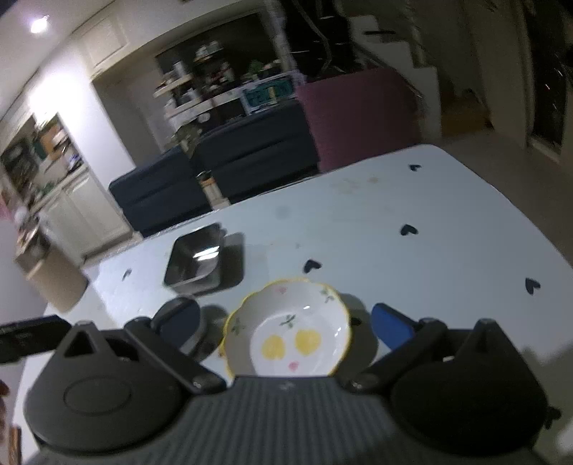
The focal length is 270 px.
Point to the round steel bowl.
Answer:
(201,334)

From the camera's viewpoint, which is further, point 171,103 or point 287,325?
point 171,103

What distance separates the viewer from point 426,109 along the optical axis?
1845mm

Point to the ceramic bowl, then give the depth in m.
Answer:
(292, 329), 0.305 m

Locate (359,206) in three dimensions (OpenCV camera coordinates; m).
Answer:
(0.121, -0.066, 0.445)

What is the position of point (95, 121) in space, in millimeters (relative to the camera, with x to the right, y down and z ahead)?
(-1572, -1003, 1557)

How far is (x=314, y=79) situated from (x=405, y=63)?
0.770m

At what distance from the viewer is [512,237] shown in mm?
287

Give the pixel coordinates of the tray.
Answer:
(195, 261)

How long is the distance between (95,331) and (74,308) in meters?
0.682

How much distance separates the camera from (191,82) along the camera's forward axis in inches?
65.52

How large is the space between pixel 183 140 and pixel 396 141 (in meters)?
1.690

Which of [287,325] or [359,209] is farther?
[359,209]

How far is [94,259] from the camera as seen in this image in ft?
7.943

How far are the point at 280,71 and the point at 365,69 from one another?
2.034 ft

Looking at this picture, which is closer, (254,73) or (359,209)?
(359,209)

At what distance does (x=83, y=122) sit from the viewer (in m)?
1.528

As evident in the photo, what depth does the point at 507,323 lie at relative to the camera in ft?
0.712

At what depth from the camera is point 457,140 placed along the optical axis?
193.3 centimetres

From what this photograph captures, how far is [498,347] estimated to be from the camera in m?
0.062
